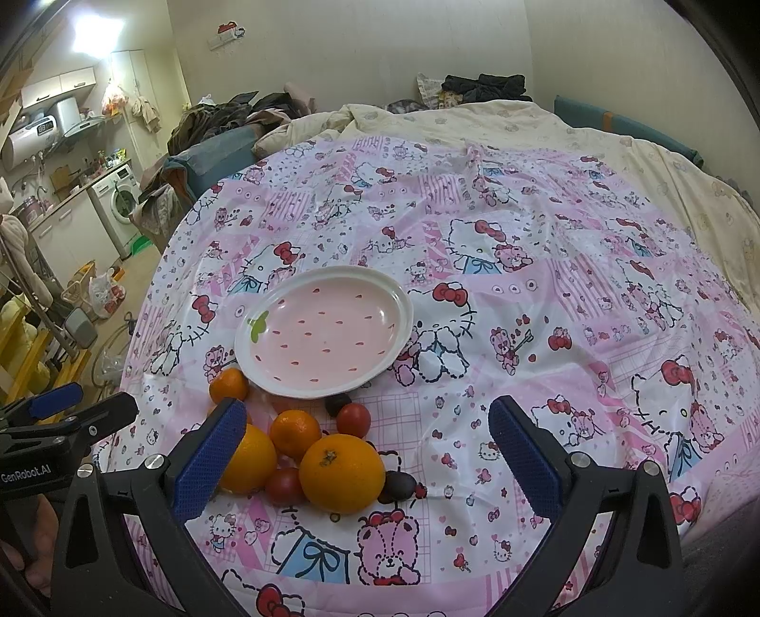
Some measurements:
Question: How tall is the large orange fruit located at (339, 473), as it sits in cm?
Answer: 4.5

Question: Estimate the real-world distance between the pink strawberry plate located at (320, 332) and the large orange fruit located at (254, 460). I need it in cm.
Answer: 17.3

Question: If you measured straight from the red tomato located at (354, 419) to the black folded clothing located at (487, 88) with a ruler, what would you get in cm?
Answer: 164.9

